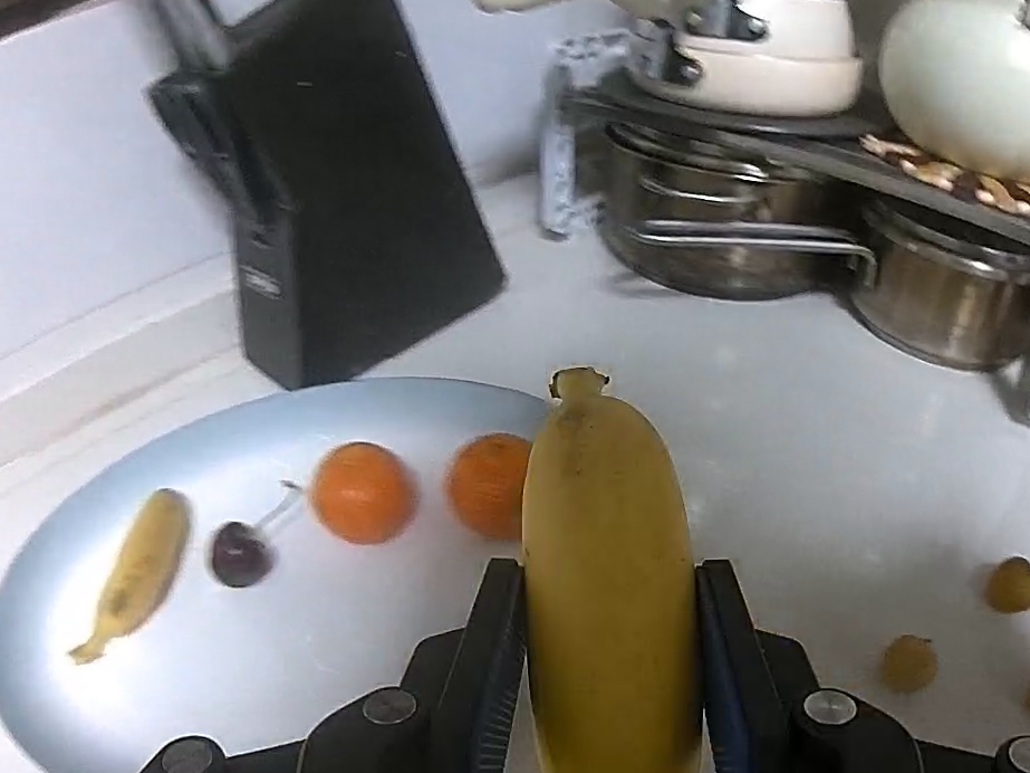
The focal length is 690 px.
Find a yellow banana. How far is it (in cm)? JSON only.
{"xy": [606, 535], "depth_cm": 11.4}
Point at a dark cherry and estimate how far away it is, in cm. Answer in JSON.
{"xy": [240, 561], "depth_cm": 26.0}
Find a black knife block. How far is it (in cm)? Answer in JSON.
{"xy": [321, 137], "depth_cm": 30.7}
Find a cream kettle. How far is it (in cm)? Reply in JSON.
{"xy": [991, 72], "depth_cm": 32.1}
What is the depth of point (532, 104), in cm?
53.9
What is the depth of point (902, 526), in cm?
31.8
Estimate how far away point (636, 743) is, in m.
0.090
